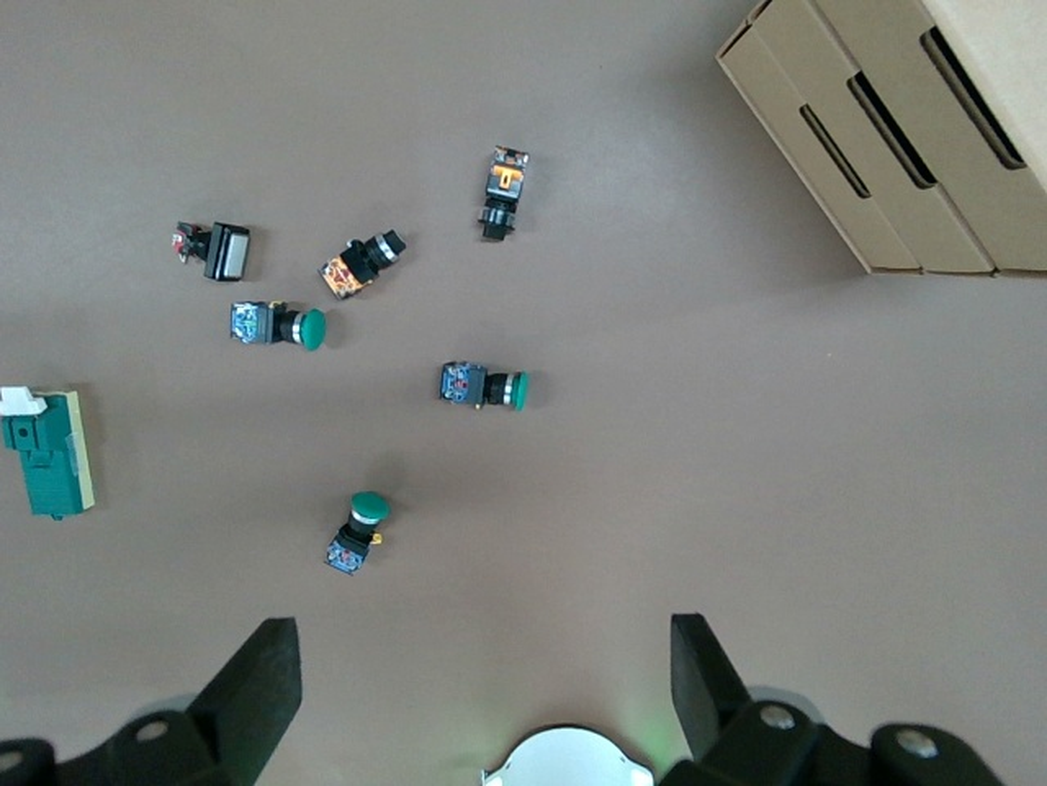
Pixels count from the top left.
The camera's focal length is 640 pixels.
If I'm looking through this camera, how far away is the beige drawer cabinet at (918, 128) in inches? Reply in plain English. Maybe 15.1 inches.
